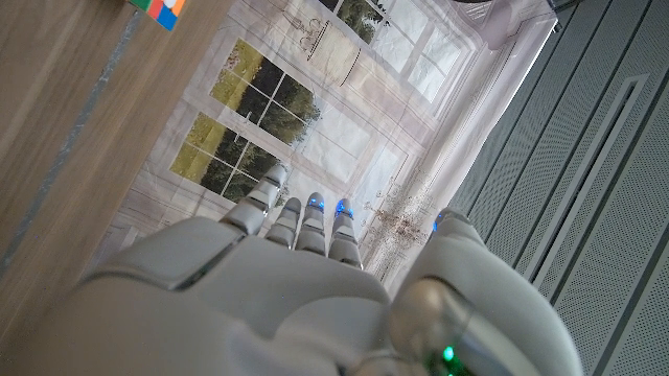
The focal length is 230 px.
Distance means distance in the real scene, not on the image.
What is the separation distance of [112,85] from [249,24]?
35.4 cm

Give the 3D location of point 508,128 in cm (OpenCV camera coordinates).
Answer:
(115.9, -42.5, 158.7)

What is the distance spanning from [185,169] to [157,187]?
7.4cm

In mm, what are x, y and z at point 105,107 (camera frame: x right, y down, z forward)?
(-334, -118, 332)

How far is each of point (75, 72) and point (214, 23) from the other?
338mm

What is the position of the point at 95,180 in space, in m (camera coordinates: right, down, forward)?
(-0.418, -0.026, 0.400)

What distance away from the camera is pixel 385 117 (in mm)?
698

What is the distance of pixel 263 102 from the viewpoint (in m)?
0.601

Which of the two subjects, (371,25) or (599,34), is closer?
(371,25)

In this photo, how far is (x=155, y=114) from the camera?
0.475 metres

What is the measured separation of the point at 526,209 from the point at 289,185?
133.0cm

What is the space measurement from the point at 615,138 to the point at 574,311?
77.6 centimetres

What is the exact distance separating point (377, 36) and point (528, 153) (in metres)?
1.291

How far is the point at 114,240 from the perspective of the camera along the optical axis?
554mm

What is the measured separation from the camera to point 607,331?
2.847 feet

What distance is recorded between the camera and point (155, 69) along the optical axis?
1.308 feet

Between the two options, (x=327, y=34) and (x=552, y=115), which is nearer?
(x=327, y=34)

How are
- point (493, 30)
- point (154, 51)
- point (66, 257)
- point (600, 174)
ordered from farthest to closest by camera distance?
point (600, 174)
point (493, 30)
point (66, 257)
point (154, 51)

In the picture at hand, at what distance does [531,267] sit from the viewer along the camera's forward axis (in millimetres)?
1145

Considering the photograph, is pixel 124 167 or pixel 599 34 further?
pixel 599 34

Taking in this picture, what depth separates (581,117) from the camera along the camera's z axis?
124.4cm

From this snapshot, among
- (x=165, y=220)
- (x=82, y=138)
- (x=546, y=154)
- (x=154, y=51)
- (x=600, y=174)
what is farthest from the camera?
(x=546, y=154)

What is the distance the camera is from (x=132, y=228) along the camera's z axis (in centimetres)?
56.1
